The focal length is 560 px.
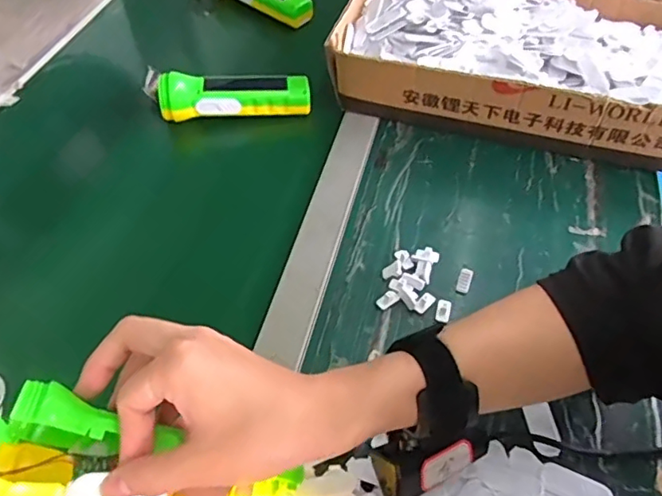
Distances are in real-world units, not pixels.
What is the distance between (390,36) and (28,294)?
728mm

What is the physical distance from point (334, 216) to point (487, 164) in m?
0.178

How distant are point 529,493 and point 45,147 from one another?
0.862 meters

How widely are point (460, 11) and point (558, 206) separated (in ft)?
0.851

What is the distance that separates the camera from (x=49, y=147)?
0.918 metres

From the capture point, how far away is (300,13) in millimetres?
776

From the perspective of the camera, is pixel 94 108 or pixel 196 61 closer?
pixel 94 108

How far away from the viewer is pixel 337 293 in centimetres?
48.3

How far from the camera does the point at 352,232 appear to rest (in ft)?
1.734

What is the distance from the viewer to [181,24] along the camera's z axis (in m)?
1.081

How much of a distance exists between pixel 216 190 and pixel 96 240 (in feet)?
1.558

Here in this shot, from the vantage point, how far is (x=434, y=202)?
54.7cm

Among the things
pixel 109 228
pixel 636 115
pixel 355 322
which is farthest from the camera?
pixel 109 228

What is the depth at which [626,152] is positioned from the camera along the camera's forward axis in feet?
1.856

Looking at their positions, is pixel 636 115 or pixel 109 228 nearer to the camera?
pixel 636 115

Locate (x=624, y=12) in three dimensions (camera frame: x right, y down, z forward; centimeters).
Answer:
(36.1, -29.0, 67.9)

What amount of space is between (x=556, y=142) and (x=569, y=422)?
0.303 m

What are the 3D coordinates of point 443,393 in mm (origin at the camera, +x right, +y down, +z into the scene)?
(62, 80, 307)

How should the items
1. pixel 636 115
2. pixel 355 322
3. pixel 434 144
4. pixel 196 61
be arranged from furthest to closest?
pixel 196 61 → pixel 434 144 → pixel 636 115 → pixel 355 322

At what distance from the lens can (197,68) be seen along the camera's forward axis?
1.138 metres

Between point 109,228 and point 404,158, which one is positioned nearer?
point 404,158

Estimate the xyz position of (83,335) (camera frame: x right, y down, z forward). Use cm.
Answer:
(-43.6, 15.4, 101.2)

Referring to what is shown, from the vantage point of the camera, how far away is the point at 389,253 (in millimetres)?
507
